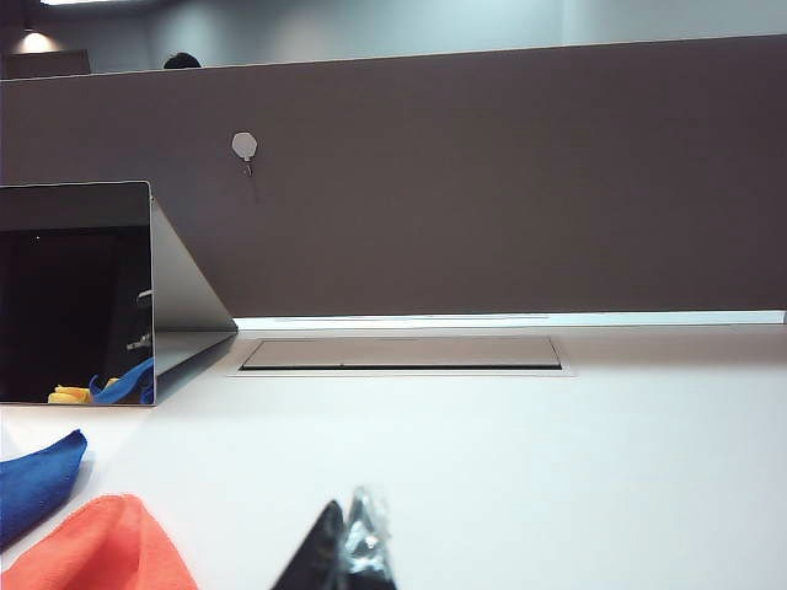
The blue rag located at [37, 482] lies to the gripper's left.
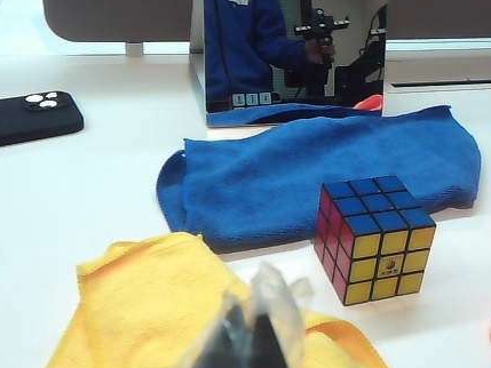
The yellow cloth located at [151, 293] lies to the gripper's left.
